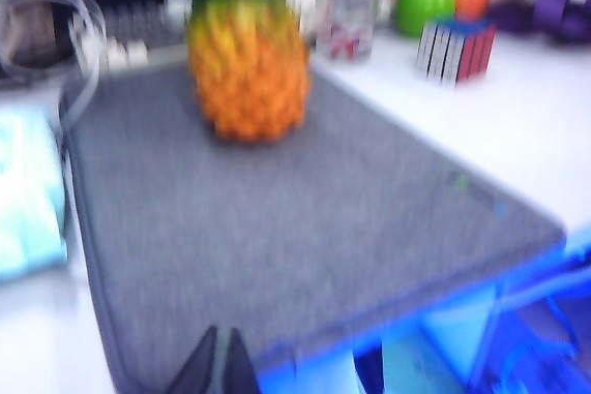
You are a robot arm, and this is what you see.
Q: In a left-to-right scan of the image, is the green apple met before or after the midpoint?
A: after
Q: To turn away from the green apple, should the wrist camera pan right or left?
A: left
